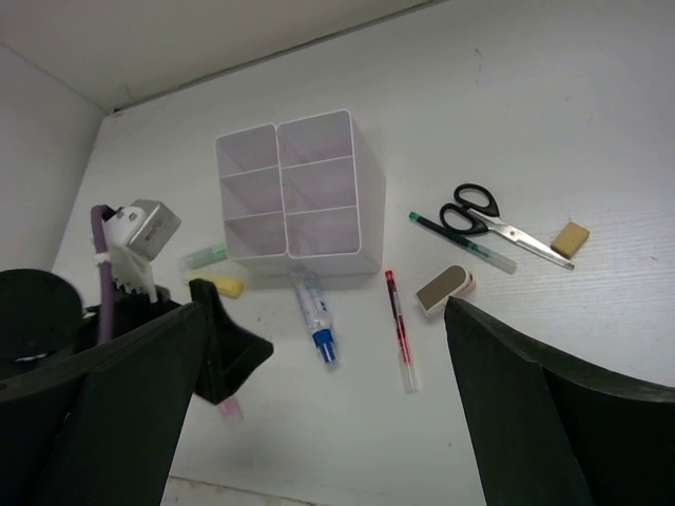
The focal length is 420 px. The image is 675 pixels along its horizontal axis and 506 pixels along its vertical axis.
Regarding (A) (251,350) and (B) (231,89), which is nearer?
(A) (251,350)

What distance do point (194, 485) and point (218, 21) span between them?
2.428 ft

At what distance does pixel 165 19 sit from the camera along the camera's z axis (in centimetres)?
74.0

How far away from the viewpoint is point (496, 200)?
19.14 inches

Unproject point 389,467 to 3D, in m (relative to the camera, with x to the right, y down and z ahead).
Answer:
(0.053, 0.221, 0.433)

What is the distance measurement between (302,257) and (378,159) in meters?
0.19

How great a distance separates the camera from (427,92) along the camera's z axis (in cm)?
58.5

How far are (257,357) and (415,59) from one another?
1.609 feet

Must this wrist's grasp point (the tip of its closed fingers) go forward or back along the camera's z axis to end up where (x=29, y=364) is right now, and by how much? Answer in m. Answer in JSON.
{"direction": "forward", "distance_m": 0.068}

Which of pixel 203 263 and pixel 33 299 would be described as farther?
pixel 203 263

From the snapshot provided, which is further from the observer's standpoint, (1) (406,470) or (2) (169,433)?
(1) (406,470)

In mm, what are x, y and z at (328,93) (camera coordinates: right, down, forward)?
(-18, -262, 669)

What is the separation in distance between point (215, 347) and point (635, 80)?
0.53 m

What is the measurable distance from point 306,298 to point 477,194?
0.24 m

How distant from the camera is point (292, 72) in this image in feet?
2.38

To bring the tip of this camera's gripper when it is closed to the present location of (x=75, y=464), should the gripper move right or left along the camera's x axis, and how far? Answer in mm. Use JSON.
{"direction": "left", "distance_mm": 44}

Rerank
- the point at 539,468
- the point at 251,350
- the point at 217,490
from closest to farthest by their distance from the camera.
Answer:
1. the point at 539,468
2. the point at 251,350
3. the point at 217,490

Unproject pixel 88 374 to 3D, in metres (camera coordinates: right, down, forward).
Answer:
(-0.050, 0.024, 0.082)

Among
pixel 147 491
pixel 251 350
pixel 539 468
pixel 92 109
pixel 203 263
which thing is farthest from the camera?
pixel 92 109

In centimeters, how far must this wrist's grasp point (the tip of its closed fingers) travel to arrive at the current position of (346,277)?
38.7

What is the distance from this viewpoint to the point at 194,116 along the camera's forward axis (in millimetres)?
804

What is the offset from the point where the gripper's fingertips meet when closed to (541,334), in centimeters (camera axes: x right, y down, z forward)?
(20.8, 6.0, 26.7)

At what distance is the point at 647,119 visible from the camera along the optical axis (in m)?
0.45

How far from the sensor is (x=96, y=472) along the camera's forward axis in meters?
0.08

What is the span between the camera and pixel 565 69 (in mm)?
508

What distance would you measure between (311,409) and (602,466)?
0.46 meters

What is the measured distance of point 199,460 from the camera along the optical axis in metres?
0.53
